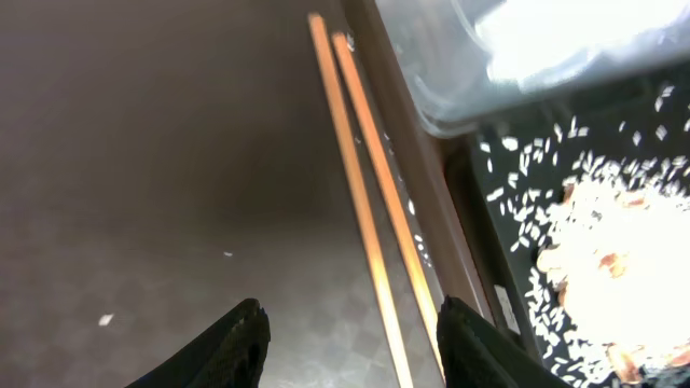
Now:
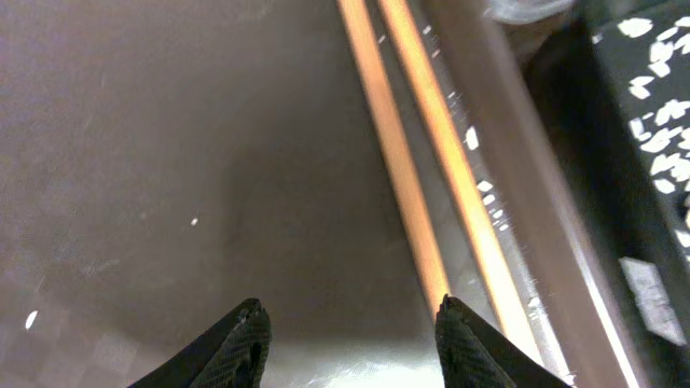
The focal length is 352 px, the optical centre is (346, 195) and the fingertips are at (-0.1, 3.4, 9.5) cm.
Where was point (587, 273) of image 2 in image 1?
[476, 294]
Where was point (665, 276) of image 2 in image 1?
[512, 295]
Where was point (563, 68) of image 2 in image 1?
[465, 173]
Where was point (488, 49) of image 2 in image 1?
[422, 153]
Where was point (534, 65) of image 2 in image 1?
[449, 165]
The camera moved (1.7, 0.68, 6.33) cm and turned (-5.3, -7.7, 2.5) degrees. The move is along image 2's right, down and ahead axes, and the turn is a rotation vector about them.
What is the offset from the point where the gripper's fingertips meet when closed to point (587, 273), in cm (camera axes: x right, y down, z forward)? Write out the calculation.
Same point in image 1: (476, 294)
Lens distortion: small
Corrected for the turn = (476, 294) rotated by (5.3, 7.7, -2.5) degrees = (533, 258)
Parallax in x = 533 - 587 = -54 px
Pixels from centre = 533 - 346 = 187 px
Depth = (focal length * move right - pixels from centre * move ahead) / parallax = (352 * 1.7 - 187 * 6.33) / (-54) = (598.4 - 1183.71) / (-54) = -585.31 / (-54) = 10.8 cm
Right of the camera = (x - centre x) * depth / focal length = (587 - 346) * 10.8 / 352 = 7.4 cm
Down from the camera = (y - centre y) * depth / focal length = (273 - 195) * 10.8 / 352 = 2.4 cm
From the fingertips = (right, down, depth) - fingertips = (7.4, 2.4, 10.8) - (-0.1, 3.4, 9.5) = (7.5, -1.0, 1.3) cm
Is that point where the fingertips would close? no
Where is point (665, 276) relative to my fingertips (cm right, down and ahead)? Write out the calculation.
Same point in image 1: (512, 295)
Lens distortion: small
Corrected for the turn = (512, 295) rotated by (5.3, 7.7, -2.5) degrees = (574, 258)
Parallax in x = 574 - 665 = -91 px
Pixels from centre = 574 - 346 = 228 px
Depth = (focal length * move right - pixels from centre * move ahead) / parallax = (352 * 1.7 - 228 * 6.33) / (-91) = (598.4 - 1443.24) / (-91) = -844.84 / (-91) = 9.3 cm
Right of the camera = (x - centre x) * depth / focal length = (665 - 346) * 9.3 / 352 = 8.4 cm
Down from the camera = (y - centre y) * depth / focal length = (276 - 195) * 9.3 / 352 = 2.1 cm
From the fingertips = (right, down, depth) - fingertips = (8.4, 2.1, 9.3) - (-0.1, 3.4, 9.5) = (8.5, -1.3, -0.2) cm
Is that point where the fingertips would close? no
